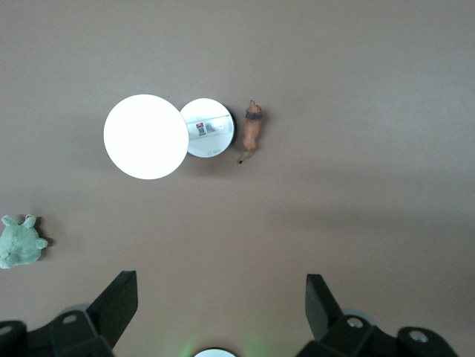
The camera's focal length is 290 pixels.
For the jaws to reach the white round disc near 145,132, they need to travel 0.121 meters to the left, 0.110 meters up and 0.245 meters forward.
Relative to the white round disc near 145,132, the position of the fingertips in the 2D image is lower.
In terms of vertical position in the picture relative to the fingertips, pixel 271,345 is further down.
